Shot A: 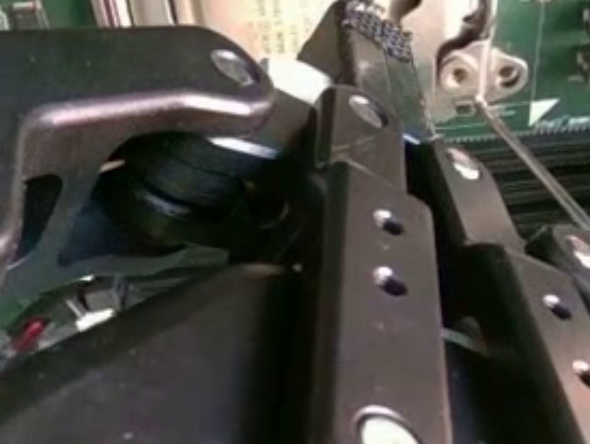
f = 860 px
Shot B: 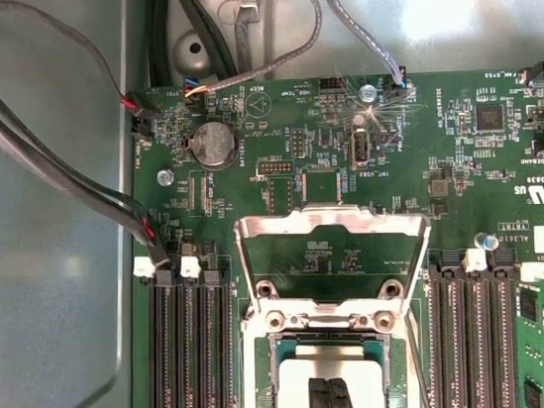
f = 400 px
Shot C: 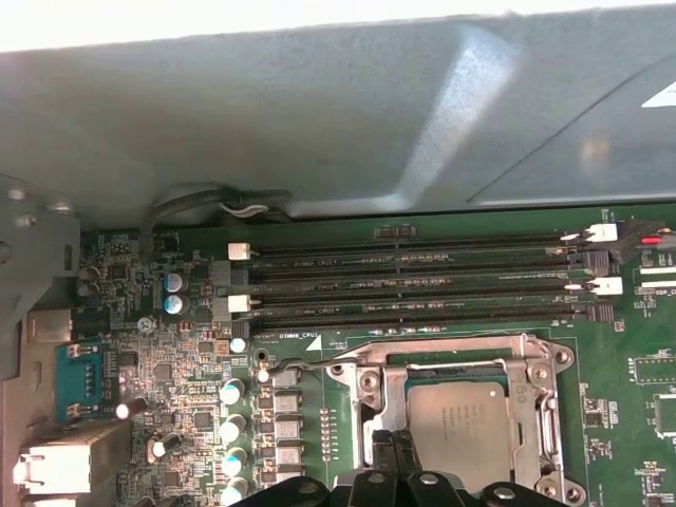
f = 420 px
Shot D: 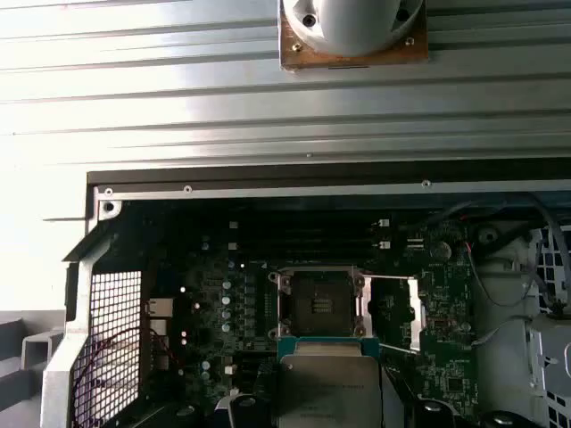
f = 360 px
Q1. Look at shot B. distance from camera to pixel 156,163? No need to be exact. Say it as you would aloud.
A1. nineteen centimetres

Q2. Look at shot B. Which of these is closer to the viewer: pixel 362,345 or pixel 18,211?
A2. pixel 18,211

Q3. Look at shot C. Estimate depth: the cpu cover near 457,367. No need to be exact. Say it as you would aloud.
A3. seventeen centimetres

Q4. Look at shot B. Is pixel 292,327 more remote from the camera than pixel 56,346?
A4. yes

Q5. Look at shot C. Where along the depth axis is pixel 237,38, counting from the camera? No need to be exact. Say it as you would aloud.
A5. six centimetres

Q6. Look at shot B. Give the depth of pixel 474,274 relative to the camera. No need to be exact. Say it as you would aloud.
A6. fifteen centimetres

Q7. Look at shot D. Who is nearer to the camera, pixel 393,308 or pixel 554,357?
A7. pixel 554,357

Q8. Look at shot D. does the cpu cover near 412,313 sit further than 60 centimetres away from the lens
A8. no

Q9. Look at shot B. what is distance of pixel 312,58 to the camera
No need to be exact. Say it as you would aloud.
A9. twenty centimetres

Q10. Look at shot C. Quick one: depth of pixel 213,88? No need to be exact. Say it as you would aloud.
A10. seven centimetres

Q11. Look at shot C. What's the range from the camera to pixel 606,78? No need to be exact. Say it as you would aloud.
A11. seven centimetres

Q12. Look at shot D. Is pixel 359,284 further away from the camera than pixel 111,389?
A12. yes

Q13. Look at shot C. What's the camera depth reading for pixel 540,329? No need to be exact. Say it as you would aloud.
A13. eighteen centimetres

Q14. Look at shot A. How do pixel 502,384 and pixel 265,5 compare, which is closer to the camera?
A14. pixel 502,384

